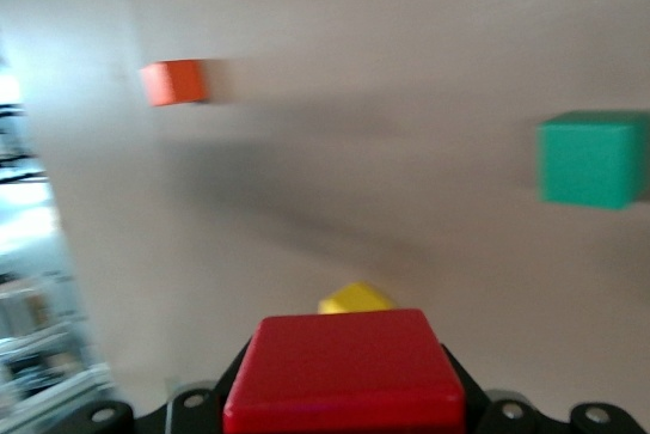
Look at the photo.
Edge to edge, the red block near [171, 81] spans 5.2 centimeters.
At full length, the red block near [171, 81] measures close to 7.7 centimeters.
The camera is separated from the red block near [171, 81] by 56.4 centimeters.
